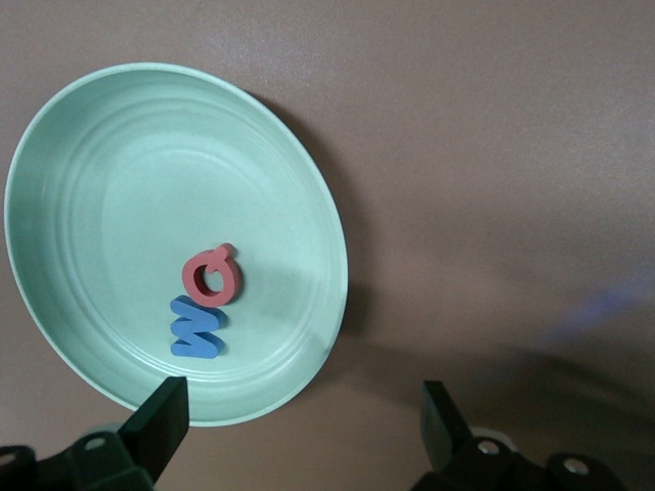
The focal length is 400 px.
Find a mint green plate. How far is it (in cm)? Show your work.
Pixel: (298, 195)
Opposite edges: (91, 74), (261, 415)
Size in pixels = sqrt((261 - 91)^2 + (415 - 74)^2) = 381 px
Real size: about 19.5 cm
Depth = focal length * real size / size in pixels = 400 * 19.5 / 381 = 20.5 cm
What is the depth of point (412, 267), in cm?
21.0
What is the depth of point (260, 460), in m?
0.265
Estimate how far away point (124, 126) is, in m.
0.215
